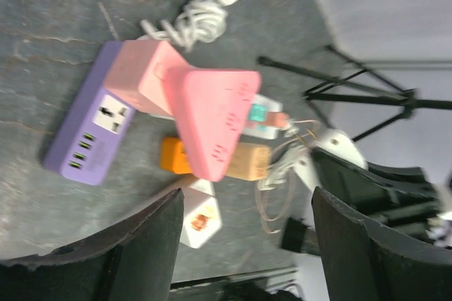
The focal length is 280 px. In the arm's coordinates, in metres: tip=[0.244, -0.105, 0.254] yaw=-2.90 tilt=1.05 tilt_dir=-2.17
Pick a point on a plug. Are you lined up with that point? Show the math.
Plug: at (83, 148)
Where the gripper would land, going straight down: (71, 141)
Gap right in the image ≈ 0.010 m
Gap up in the image ≈ -0.010 m
Image right, in the arm's axes = (cos(yaw), sin(yaw)) = (cos(-2.90), sin(-2.90)) = (-0.971, -0.239)
Image up, in the arm's axes = (-sin(yaw), cos(yaw)) = (0.239, -0.971)
Move = gap right × image right + gap up × image up = 0.010 × (-0.971, -0.239) + (-0.010) × (0.239, -0.971) = (-0.012, 0.007) m
New position = tip + move = (0.244, -0.105) + (-0.012, 0.007) = (0.232, -0.098) m
Length of the move = √((-0.012)² + 0.007²) = 0.014 m
Lined up (within 0.02 m)? 0.014 < 0.02, so yes
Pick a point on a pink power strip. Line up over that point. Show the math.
Pink power strip: at (212, 98)
Where the gripper would land, going straight down: (71, 141)
Gap right in the image ≈ 0.110 m
Gap up in the image ≈ 0.040 m
Image right, in the arm's axes = (cos(yaw), sin(yaw)) = (cos(-2.90), sin(-2.90)) = (-0.971, -0.239)
Image up, in the arm's axes = (-sin(yaw), cos(yaw)) = (0.239, -0.971)
Move = gap right × image right + gap up × image up = 0.110 × (-0.971, -0.239) + 0.040 × (0.239, -0.971) = (-0.097, -0.065) m
New position = tip + move = (0.244, -0.105) + (-0.097, -0.065) = (0.147, -0.170) m
Length of the move = √((-0.097)² + (-0.065)²) = 0.117 m
Already lined up (within 0.02 m)? 0.117 ≥ 0.02, so no
